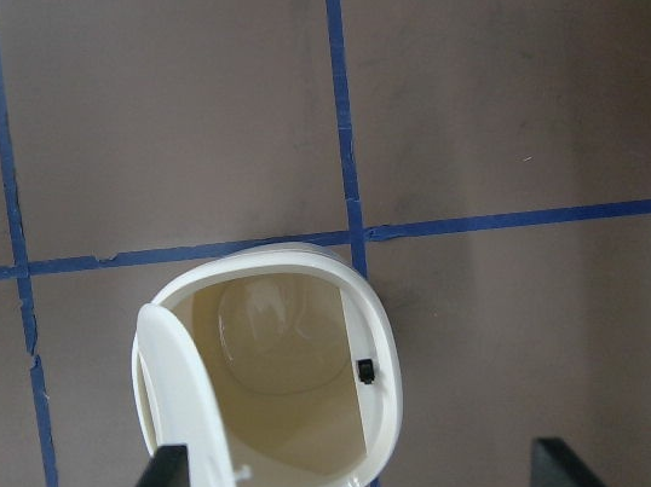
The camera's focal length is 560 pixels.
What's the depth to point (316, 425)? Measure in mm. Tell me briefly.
Point (316, 425) lies at roughly 376 mm from the camera.
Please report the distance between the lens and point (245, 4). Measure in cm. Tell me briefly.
From where the picture was taken, point (245, 4) is about 38.5 cm away.
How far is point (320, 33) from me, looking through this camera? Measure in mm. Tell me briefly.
Seen from the camera, point (320, 33) lies at a depth of 387 mm.
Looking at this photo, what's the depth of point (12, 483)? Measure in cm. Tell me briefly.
Point (12, 483) is at a depth of 41.6 cm.
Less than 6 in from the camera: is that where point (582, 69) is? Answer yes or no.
no
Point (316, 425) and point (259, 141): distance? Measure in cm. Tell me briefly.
As the crow flies, point (316, 425) to point (259, 141) is 20.0 cm.
